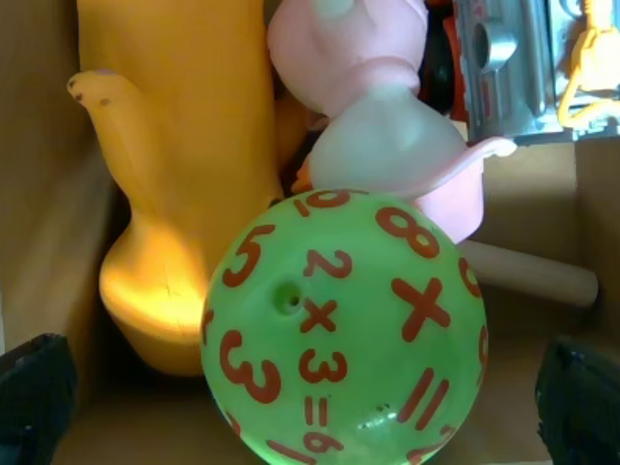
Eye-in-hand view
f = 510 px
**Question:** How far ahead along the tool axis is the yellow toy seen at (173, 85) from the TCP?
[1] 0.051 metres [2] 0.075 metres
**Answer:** [2]

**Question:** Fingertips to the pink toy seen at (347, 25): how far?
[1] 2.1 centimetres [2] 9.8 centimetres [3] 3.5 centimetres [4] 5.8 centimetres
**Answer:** [2]

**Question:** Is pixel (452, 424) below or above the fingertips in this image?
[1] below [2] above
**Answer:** [1]

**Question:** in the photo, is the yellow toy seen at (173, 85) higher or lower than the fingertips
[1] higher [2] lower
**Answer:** [1]

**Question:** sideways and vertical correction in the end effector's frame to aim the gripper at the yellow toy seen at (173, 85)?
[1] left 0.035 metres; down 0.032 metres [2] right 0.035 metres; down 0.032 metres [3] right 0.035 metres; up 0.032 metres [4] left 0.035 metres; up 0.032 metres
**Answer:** [4]

